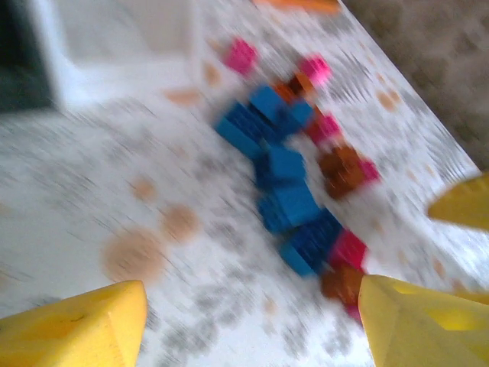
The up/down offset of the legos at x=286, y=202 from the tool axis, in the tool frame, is 5 cm down.
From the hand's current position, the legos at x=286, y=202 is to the right.
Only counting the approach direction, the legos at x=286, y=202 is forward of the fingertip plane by 15 cm.
